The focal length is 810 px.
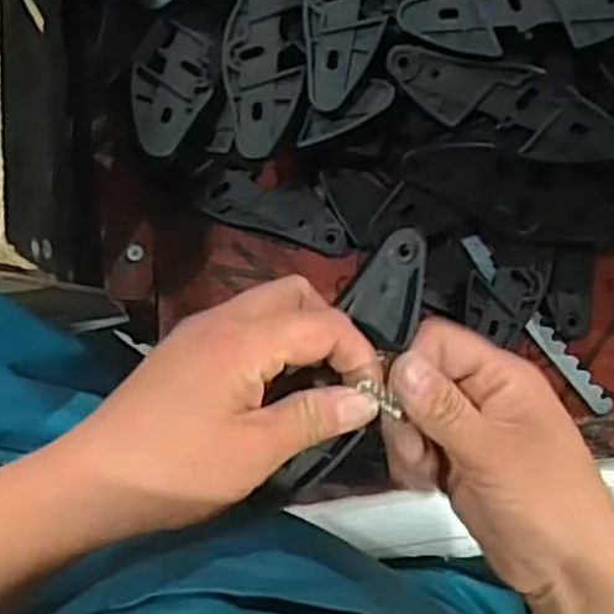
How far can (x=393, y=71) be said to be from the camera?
413 mm

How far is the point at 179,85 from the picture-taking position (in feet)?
1.363

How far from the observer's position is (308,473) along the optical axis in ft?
1.103

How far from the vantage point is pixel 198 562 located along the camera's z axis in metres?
0.335

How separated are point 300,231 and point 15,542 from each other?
0.758ft

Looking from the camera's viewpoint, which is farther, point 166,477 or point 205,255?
point 205,255

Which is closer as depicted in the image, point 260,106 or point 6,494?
point 6,494

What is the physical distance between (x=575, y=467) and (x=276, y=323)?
131mm

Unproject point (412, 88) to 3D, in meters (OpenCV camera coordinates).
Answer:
(0.054, -0.111, 0.415)

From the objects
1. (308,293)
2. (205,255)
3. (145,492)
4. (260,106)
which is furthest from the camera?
(205,255)

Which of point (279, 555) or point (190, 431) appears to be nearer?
point (190, 431)

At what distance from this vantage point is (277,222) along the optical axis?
1.465 feet

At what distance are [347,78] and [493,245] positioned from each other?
0.129 metres

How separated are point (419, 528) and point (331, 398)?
0.147 metres

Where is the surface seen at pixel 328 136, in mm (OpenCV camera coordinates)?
(11, -87, 417)

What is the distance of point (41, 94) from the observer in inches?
15.05

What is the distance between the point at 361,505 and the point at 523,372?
143mm

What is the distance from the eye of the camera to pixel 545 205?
43.4 centimetres

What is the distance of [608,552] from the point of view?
0.309 metres

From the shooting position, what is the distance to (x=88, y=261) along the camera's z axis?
440mm

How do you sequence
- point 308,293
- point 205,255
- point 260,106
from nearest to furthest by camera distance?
1. point 308,293
2. point 260,106
3. point 205,255

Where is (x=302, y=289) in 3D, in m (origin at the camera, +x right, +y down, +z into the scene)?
(-0.002, -0.007, 0.335)

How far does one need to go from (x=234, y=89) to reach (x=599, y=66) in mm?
188
